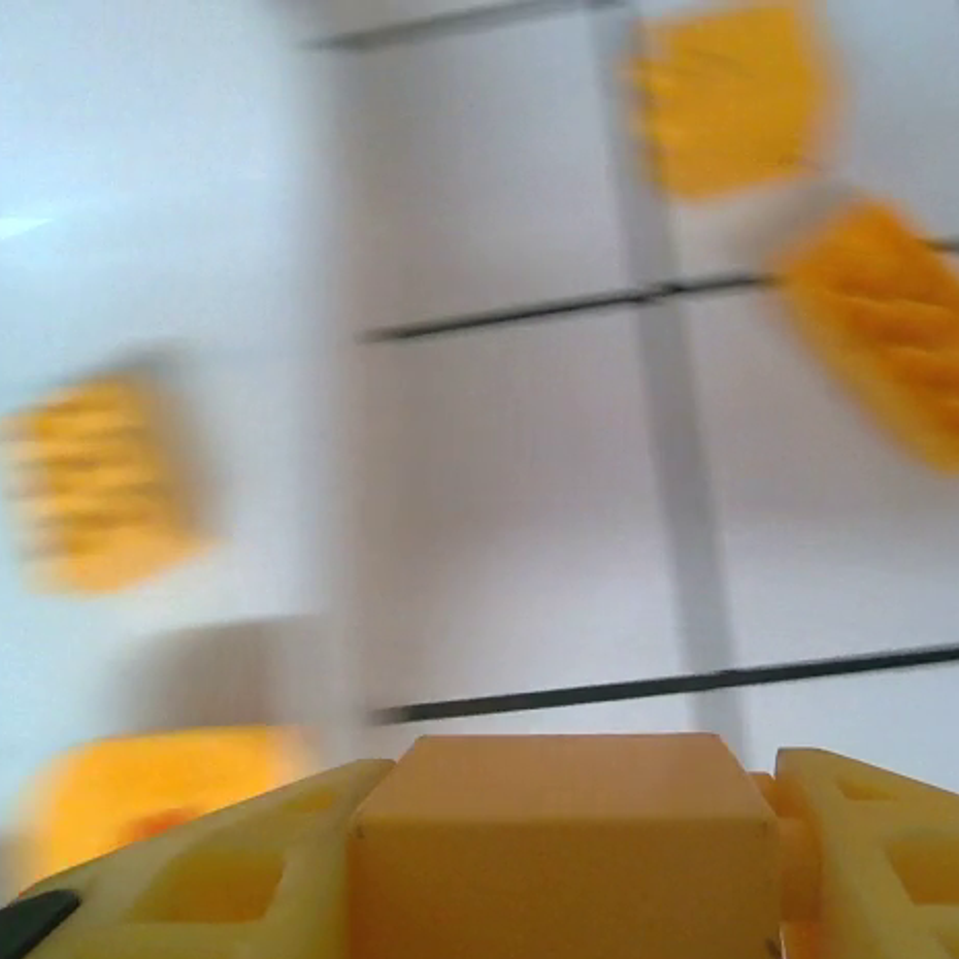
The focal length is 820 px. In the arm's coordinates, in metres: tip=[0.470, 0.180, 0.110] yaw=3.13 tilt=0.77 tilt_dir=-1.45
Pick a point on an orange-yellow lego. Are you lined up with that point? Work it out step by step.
Orange-yellow lego: at (559, 856)
Spot straight below the gripper: (580, 804)
Error right in the picture ≈ 0.001 m
Error up in the picture ≈ -0.003 m
Picture right, in the arm's axes = (cos(yaw), sin(yaw)) = (cos(3.13), sin(3.13)) = (-1.000, 0.012)
Picture up, in the arm's axes = (-sin(yaw), cos(yaw)) = (-0.012, -1.000)
Move = error right * picture right + error up * picture up = 0.001 * (-1.000, 0.012) + (-0.003) * (-0.012, -1.000) = (-0.001, 0.003) m
Target = tip + move = (0.470, 0.180) + (-0.001, 0.003) = (0.469, 0.183) m
Distance to move = sqrt((-0.001)^2 + 0.003^2) = 0.003 m
Lined up (within 0.02 m)? 0.003 < 0.02, so yes
